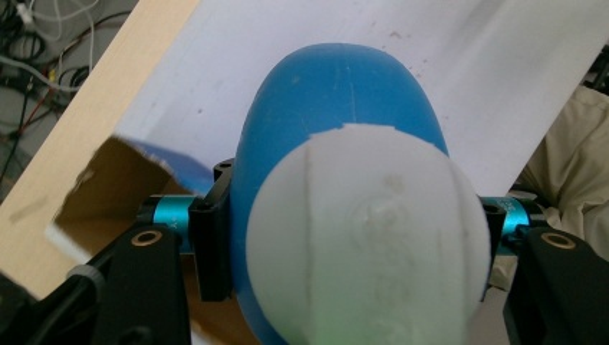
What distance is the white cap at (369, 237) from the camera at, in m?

0.057 meters

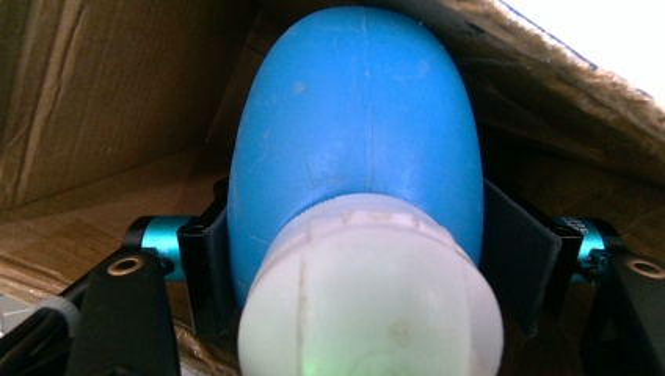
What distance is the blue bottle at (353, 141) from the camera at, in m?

0.065 meters

